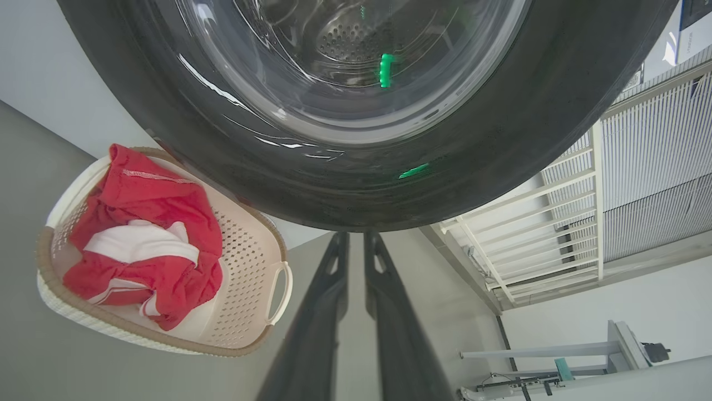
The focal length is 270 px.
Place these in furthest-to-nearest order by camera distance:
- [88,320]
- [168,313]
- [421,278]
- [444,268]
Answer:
[444,268]
[421,278]
[168,313]
[88,320]

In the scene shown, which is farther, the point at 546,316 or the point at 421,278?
the point at 546,316

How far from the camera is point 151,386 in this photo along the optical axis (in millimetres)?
386

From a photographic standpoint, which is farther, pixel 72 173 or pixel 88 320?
pixel 72 173

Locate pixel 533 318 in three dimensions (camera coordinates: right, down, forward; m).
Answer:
(1.710, 1.019, 2.634)

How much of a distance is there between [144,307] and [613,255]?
3159 mm

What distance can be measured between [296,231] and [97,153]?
13.50 inches

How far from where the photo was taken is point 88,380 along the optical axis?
1.087ft

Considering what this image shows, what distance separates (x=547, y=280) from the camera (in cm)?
257.1

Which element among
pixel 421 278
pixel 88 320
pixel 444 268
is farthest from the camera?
pixel 444 268

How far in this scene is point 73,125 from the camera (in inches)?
14.04

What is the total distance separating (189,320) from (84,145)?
0.32 meters

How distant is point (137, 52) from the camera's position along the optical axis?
259mm

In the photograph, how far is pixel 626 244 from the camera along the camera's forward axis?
2.18 m

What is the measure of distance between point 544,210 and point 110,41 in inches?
91.64

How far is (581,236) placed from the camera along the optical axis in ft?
6.98

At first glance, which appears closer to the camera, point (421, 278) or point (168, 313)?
point (168, 313)

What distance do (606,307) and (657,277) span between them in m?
0.48

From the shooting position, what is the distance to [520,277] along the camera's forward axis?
258.6 cm

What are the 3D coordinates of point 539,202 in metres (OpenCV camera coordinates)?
(1.264, -0.088, 1.892)

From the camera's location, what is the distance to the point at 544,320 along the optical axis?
8.427 feet

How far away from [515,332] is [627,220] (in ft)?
4.58

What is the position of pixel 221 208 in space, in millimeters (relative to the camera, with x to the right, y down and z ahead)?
(-243, -11, 469)
